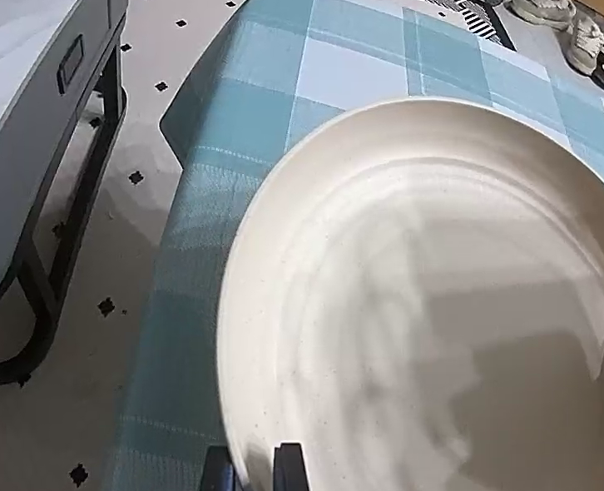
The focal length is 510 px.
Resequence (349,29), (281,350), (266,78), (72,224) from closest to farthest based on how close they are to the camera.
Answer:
1. (281,350)
2. (266,78)
3. (349,29)
4. (72,224)

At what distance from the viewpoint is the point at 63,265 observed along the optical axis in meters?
0.661

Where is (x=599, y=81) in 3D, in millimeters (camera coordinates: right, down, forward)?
(1021, -597, 1486)

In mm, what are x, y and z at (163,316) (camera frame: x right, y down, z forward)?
(-60, 30, 214)

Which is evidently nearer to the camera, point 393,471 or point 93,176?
point 393,471

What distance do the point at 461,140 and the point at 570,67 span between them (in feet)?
5.389

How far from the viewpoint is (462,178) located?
192 millimetres

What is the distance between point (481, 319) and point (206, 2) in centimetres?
115.2

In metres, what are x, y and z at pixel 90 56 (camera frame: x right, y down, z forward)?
(-0.257, -0.248, 0.575)

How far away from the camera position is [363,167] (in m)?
0.176

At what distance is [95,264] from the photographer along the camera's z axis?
0.689m

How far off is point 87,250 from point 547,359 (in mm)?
659

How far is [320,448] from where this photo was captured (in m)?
0.136

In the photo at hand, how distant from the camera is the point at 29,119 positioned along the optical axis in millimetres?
425

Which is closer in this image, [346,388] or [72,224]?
[346,388]

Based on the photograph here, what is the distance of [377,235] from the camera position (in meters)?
0.174

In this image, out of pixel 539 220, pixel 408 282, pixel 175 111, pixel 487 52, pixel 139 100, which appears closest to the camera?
pixel 408 282

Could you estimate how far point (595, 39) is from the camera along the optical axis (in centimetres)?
147.2

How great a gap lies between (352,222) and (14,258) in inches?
15.89

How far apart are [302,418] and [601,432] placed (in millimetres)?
134

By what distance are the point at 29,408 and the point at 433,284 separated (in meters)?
0.578

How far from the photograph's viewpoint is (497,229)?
0.193m

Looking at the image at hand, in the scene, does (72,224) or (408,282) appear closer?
(408,282)
